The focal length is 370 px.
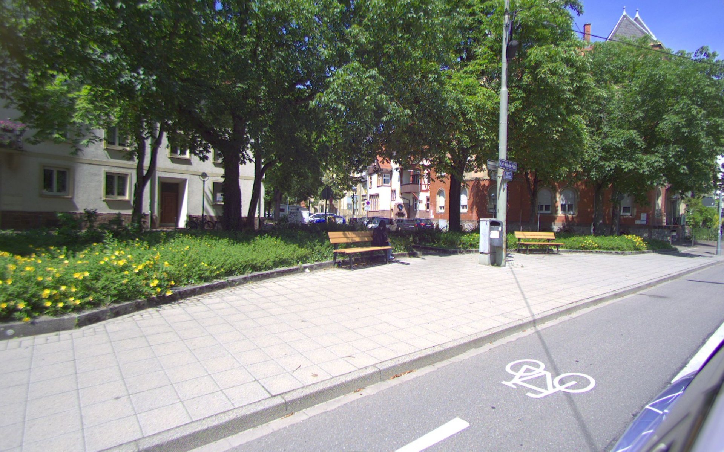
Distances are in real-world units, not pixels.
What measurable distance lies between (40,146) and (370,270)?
2142 cm

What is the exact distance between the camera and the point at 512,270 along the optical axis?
9798 millimetres

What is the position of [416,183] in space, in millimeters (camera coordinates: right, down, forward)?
(8649, -5367, 54674)

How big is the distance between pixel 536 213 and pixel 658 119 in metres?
13.9

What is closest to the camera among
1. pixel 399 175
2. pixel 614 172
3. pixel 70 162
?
pixel 614 172

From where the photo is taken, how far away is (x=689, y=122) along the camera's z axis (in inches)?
669

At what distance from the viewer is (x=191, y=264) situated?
6.07 m

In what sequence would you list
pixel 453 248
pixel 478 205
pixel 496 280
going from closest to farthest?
pixel 496 280 → pixel 453 248 → pixel 478 205

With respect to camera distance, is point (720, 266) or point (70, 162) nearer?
point (720, 266)

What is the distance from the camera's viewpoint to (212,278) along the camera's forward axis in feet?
20.6

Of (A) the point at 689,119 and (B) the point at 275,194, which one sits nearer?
(A) the point at 689,119

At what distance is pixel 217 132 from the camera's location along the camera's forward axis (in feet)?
38.6

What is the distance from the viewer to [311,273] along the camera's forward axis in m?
7.89

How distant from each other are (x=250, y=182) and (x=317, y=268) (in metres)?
22.4

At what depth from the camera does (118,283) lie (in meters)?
4.71

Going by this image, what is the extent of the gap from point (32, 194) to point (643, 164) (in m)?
31.6

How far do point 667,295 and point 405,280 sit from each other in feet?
18.0

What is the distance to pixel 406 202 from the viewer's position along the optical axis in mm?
58211

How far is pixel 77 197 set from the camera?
2155 cm

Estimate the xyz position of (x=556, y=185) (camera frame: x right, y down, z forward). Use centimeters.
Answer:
(1703, -293, 3194)

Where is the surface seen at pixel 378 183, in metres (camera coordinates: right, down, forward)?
(3.63, -6.12, 62.43)

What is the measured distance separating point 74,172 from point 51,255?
64.9ft

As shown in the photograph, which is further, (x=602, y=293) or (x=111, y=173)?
(x=111, y=173)
